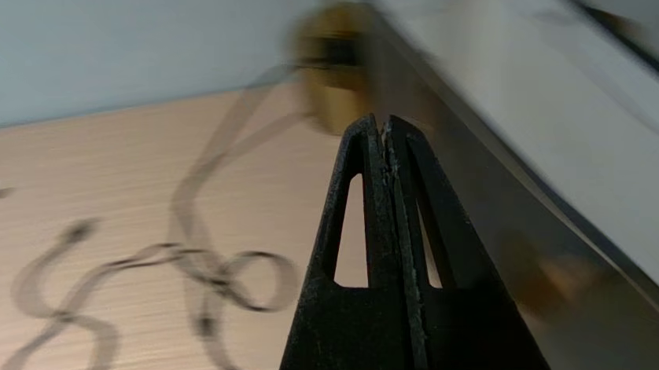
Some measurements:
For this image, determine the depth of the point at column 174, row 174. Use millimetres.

Roughly 597mm.

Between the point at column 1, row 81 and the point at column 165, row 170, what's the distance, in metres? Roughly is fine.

approx 0.24m

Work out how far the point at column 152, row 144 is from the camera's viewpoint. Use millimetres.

Roughly 632mm from the viewpoint.

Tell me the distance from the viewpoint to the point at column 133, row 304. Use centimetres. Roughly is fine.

Approximately 50cm.

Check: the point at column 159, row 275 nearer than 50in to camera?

yep

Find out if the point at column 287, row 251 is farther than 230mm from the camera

yep

